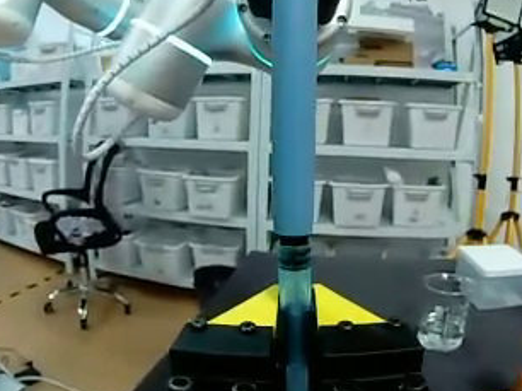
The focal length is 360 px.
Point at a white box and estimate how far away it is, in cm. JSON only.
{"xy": [365, 116], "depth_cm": 181.6}
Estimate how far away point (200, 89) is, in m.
2.37
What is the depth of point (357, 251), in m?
2.07
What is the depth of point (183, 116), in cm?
196.9
